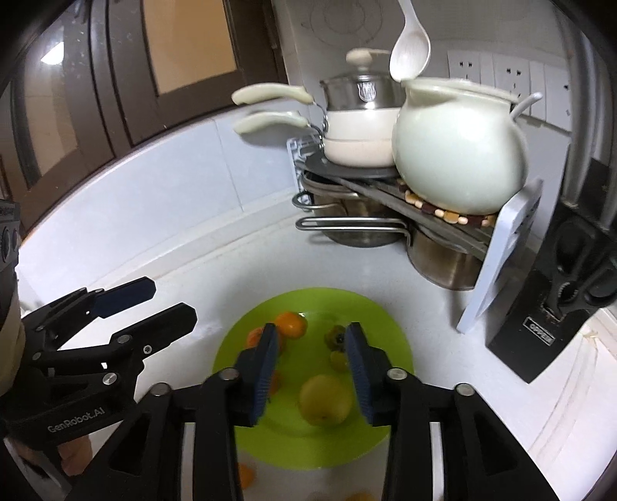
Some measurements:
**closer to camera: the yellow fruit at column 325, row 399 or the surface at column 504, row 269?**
yellow fruit at column 325, row 399

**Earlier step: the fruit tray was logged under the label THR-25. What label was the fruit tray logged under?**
THR-25

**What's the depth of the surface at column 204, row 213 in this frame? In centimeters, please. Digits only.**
43.6

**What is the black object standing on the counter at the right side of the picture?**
A knife holder with scissors

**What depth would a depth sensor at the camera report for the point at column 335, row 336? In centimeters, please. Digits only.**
24.9

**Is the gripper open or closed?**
Open

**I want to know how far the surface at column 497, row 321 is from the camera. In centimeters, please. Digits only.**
23.8

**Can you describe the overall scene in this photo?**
A black gripper reaches over a white kitchen counter toward a green plate with several pieces of fruit on it. Behind it, pots sit on and under a small rack, with a black knife holder to the right. Dark-framed cabinets hang on the wall at the upper left.

